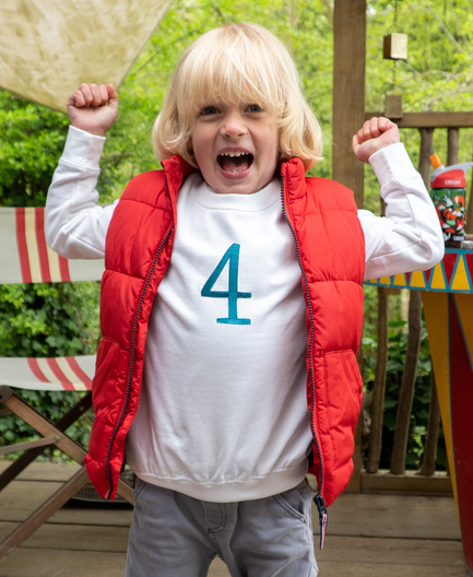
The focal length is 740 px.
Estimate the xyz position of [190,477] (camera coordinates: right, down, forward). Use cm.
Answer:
(-7, 29, 116)

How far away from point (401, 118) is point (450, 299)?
942 mm

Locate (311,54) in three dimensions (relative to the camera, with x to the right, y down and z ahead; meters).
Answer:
(0.85, -2.65, 8.37)

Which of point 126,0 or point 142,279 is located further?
point 126,0

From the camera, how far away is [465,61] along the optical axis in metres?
8.39

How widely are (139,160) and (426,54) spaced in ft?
19.3

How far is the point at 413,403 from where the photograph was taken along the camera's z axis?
10.2ft

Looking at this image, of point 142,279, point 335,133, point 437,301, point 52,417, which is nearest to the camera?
point 142,279

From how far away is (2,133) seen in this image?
3981 mm

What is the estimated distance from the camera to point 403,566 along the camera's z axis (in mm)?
2138

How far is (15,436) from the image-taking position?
3897mm

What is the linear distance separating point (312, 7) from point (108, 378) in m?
8.57

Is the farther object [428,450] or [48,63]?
[428,450]

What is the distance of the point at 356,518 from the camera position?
252cm

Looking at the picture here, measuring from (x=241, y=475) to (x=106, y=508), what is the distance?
5.29ft

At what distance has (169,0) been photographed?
2323 millimetres

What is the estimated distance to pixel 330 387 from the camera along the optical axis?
1.15 meters

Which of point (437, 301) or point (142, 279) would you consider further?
point (437, 301)

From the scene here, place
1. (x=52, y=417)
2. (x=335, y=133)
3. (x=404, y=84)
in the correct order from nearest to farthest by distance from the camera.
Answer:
(x=335, y=133), (x=52, y=417), (x=404, y=84)

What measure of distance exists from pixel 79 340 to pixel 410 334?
202 cm

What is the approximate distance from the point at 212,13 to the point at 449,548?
548 cm

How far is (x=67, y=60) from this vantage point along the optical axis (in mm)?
2217

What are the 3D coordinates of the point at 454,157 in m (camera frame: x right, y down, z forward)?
(0.77, -0.46, 2.62)
